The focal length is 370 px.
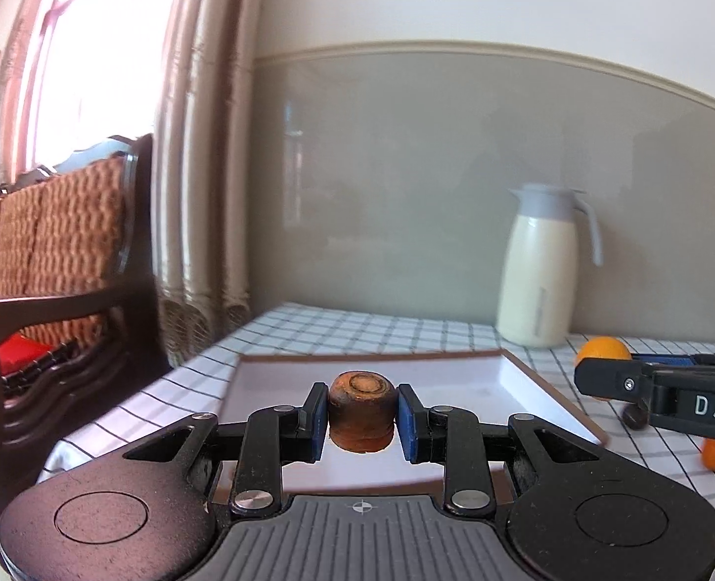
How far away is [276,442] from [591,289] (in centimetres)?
72.9

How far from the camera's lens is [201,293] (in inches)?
27.27

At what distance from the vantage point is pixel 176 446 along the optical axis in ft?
0.263

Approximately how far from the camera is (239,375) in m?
0.380

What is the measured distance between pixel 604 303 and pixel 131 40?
1609 mm

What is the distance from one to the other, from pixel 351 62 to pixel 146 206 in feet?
1.774

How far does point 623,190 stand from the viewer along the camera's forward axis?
0.571 meters

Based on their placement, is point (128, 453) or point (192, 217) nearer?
point (128, 453)

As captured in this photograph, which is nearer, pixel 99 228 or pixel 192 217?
pixel 192 217

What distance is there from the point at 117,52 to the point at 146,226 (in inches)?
33.87

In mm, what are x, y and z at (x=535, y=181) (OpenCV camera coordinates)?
(337, -210, 620)

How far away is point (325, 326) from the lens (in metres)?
0.646

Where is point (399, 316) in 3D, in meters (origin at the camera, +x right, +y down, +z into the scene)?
(0.084, 0.053, 0.742)

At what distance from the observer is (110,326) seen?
2.263 feet

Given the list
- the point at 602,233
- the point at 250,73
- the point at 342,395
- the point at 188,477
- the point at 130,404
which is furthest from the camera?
the point at 250,73

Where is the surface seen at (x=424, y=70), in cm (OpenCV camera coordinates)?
(13.2, -43.8, 63.0)

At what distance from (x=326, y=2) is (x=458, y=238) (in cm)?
61.5

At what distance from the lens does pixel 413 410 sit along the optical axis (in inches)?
4.36

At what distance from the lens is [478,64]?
1.968ft

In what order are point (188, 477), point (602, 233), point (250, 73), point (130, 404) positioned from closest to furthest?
point (188, 477) → point (130, 404) → point (602, 233) → point (250, 73)

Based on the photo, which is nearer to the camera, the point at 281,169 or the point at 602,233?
the point at 602,233

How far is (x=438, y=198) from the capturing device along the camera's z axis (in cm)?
67.7

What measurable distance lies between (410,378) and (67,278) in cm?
86.5
